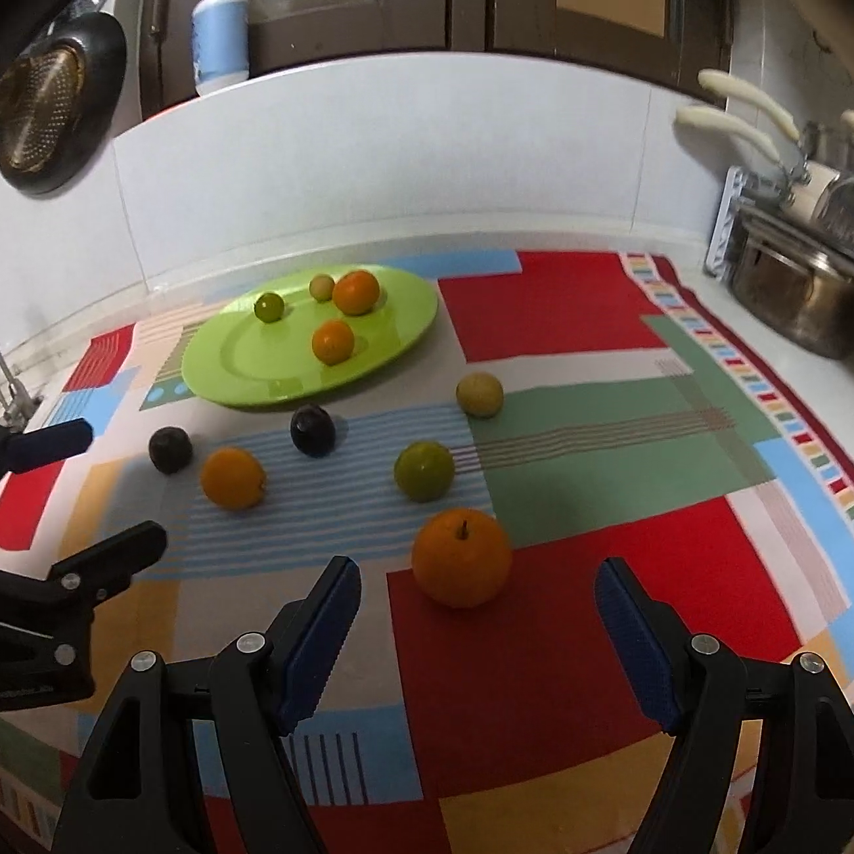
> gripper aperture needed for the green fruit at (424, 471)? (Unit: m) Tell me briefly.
The green fruit at (424, 471) has a width of 0.030 meters.
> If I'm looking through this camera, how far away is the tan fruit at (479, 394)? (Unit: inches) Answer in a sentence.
From where the picture was taken, the tan fruit at (479, 394) is about 8.9 inches away.
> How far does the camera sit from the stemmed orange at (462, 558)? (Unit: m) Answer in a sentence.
The range from the camera to the stemmed orange at (462, 558) is 0.141 meters.
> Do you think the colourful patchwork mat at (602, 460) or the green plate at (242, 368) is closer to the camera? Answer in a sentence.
Comparing the colourful patchwork mat at (602, 460) with the green plate at (242, 368), the nearer to the camera is the colourful patchwork mat.
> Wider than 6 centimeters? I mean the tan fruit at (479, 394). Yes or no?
no
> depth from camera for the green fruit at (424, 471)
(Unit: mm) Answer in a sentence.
The distance between the lens and the green fruit at (424, 471) is 185 millimeters.
